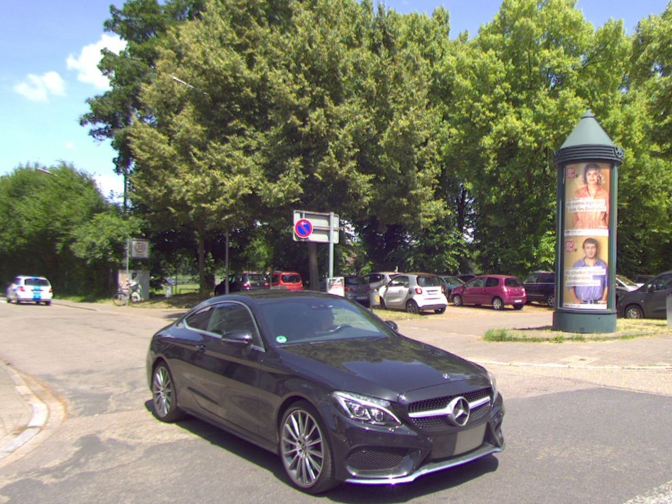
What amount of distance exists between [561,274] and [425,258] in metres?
27.0

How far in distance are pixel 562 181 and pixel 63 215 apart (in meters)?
34.4

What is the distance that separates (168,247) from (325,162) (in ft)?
68.4

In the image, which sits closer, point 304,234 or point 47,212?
point 304,234

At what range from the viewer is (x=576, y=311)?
13.4 metres

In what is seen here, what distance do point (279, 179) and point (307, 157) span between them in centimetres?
144

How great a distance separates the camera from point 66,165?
150 ft

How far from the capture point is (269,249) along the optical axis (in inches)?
1755

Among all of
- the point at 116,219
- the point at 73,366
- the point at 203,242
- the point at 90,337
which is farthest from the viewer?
the point at 203,242

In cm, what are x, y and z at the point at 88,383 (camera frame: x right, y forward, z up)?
(-363, 879, -187)

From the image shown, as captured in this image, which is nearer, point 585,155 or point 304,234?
point 585,155

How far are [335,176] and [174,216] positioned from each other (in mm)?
17489

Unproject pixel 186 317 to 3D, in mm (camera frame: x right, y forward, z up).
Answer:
(-1648, 6543, -705)

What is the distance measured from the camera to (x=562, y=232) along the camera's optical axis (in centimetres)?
1381

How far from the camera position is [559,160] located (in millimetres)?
13880

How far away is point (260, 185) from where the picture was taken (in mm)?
19683

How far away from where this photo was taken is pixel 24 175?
44843 millimetres

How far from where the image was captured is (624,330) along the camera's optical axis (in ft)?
43.8

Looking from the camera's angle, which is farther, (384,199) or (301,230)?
(384,199)

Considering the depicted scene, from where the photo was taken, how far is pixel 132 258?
3396 centimetres

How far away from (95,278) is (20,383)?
31352 millimetres

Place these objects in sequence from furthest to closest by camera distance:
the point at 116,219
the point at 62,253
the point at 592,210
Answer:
the point at 62,253 → the point at 116,219 → the point at 592,210

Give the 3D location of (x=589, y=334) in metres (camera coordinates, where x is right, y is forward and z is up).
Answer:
(5.72, 12.45, -1.79)
